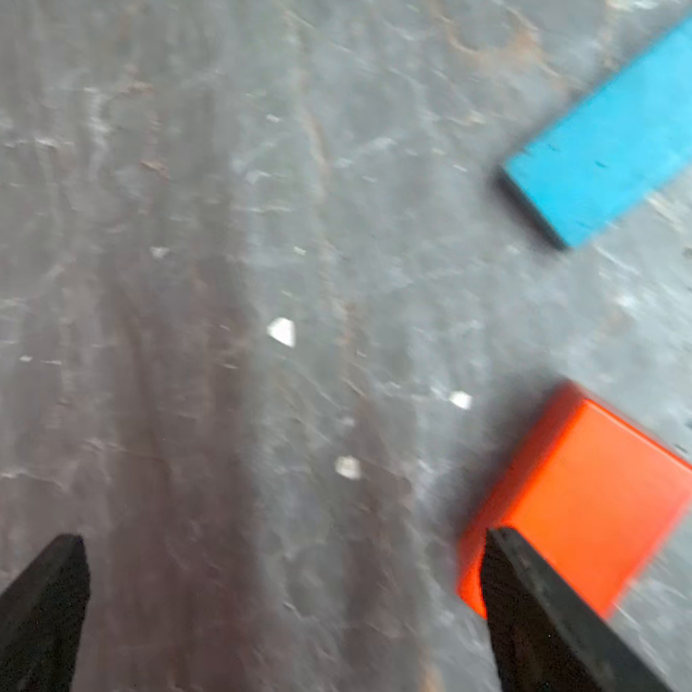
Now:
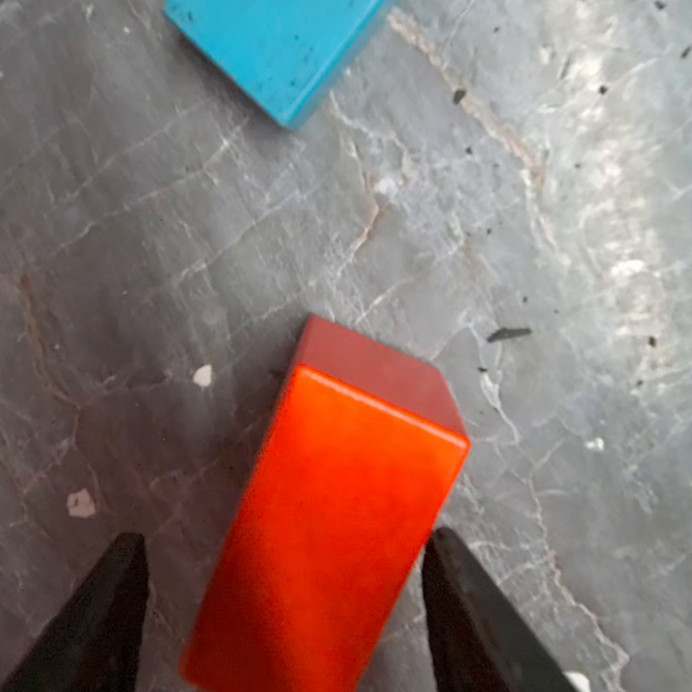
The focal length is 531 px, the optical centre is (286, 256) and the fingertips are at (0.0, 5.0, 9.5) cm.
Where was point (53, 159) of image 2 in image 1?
[391, 235]
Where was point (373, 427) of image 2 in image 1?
[636, 452]
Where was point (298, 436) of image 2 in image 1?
[578, 445]
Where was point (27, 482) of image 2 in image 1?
[314, 441]
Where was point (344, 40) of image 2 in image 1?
[619, 205]
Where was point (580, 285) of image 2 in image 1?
out of view
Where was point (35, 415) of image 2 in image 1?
[333, 397]
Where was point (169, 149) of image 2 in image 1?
[472, 245]
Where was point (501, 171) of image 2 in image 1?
out of view
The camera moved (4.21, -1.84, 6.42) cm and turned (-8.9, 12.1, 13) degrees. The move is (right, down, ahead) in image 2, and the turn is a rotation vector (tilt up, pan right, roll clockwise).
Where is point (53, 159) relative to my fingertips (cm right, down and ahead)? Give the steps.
Same point in image 1: (391, 235)
Lens distortion: small
With the camera's turn undone = (391, 235) rotated by (8.9, -12.1, -13) degrees = (262, 142)
Disparity in x = 262 - 53 = 209 px
Pixels from centre = 262 - 286 = -24 px
Depth = (focal length * move right - pixels from centre * move ahead) / disparity = (531 * 4.21 - (-24) * 6.42) / 209 = (2235.51 - (-154.08)) / 209 = 2389.59 / 209 = 11.4 cm
Right of the camera = (x - centre x) * depth / focal length = (53 - 286) * 11.4 / 531 = -5.0 cm
Down from the camera = (y - centre y) * depth / focal length = (159 - 256) * 11.4 / 531 = -2.1 cm
Offset = (right, down, depth) - fingertips = (-5.0, -2.1, 11.4) - (0.0, 5.0, 9.5) = (-5.0, -7.1, 1.9) cm
Would closing now pinch that exact spot? no
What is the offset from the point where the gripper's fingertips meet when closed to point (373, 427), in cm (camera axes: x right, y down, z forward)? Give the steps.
Same point in image 1: (636, 452)
Lens distortion: small
With the camera's turn undone = (636, 452) rotated by (8.9, -12.1, -13) degrees = (506, 288)
Disparity in y = 288 - 427 = -139 px
Pixels from centre = 288 - 256 = 32 px
Depth = (focal length * move down - pixels from centre * move ahead) / disparity = (531 * (-1.84) - 32 * 6.42) / (-139) = (-977.04 - 205.44) / (-139) = -1182.48 / (-139) = 8.5 cm
Right of the camera = (x - centre x) * depth / focal length = (373 - 286) * 8.5 / 531 = 1.4 cm
Down from the camera = (y - centre y) * depth / focal length = (427 - 256) * 8.5 / 531 = 2.7 cm
Offset = (right, down, depth) - fingertips = (1.4, 2.7, 8.5) - (0.0, 5.0, 9.5) = (1.4, -2.3, -1.0) cm
Would closing now pinch that exact spot? no
